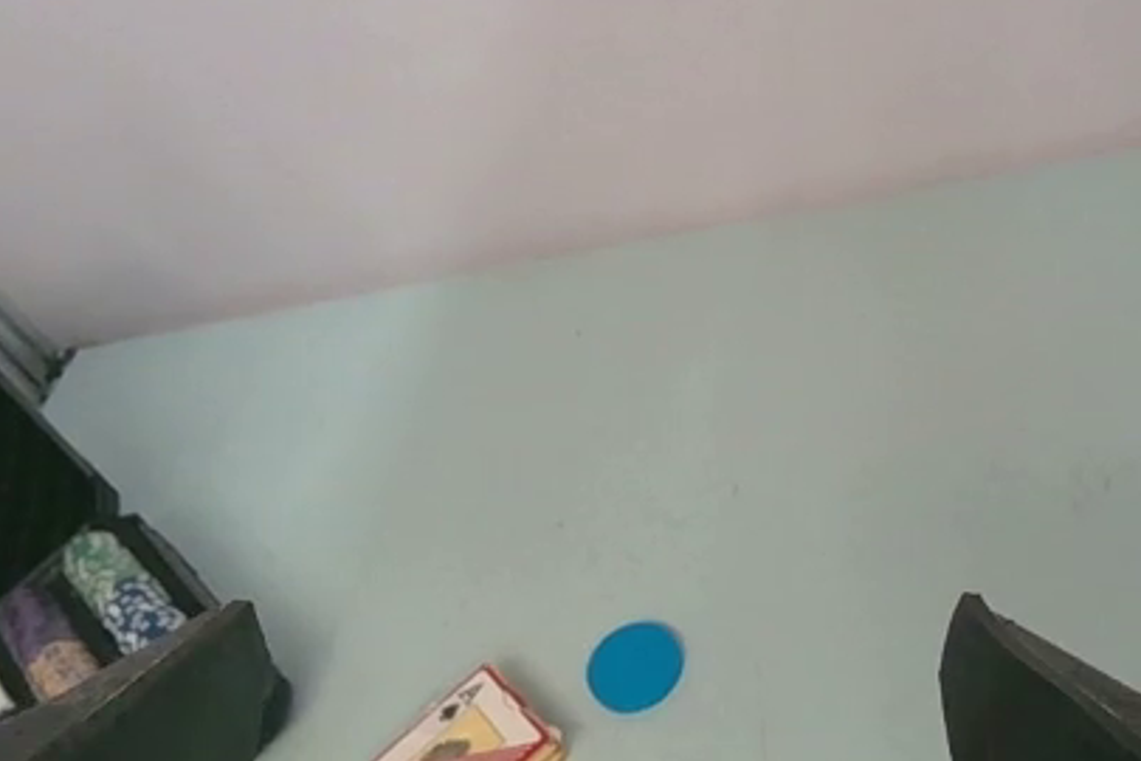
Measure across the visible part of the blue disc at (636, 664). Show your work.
True span ~ 5.1 cm
Edges: (600, 701), (671, 630)
Apparent span = sqrt((671 - 600)**2 + (701 - 630)**2) = 100 px
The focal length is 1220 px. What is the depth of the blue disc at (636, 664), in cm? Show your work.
Depth = focal length * true span / apparent span = 1220 * 5.1 / 100 = 62.2 cm
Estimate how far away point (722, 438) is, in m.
0.694
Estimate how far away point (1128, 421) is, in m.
0.598
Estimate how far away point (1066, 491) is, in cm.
58.6
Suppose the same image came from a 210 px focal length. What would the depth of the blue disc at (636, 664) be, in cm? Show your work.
Depth = focal length * true span / apparent span = 210 * 5.1 / 100 = 10.7 cm
